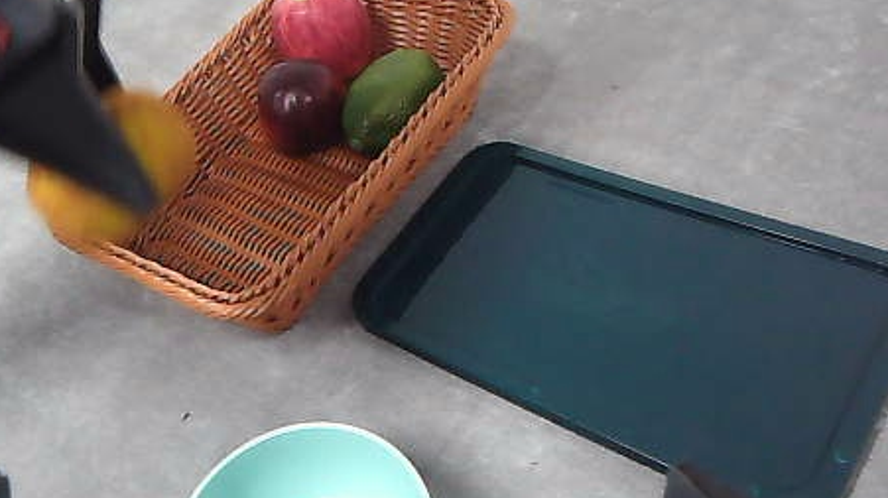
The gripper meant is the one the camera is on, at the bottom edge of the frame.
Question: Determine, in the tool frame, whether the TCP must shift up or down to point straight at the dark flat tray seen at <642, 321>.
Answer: down

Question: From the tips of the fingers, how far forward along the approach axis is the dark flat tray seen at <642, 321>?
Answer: 32.4 centimeters

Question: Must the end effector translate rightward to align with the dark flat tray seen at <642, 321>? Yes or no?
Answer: yes

